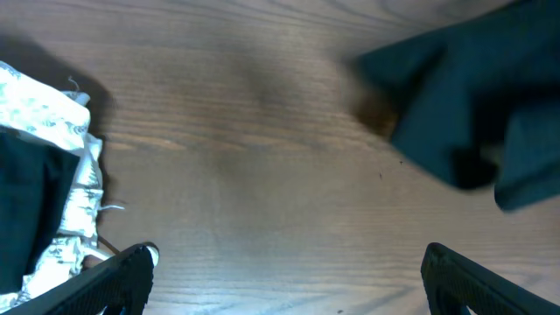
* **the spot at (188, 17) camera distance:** 39.8 cm
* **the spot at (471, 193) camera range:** 40.4 cm
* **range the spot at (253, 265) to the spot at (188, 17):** 34.6 cm
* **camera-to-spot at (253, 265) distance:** 33.6 cm
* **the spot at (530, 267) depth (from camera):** 39.2 cm
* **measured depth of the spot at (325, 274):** 34.7 cm
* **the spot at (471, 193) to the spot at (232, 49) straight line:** 39.7 cm
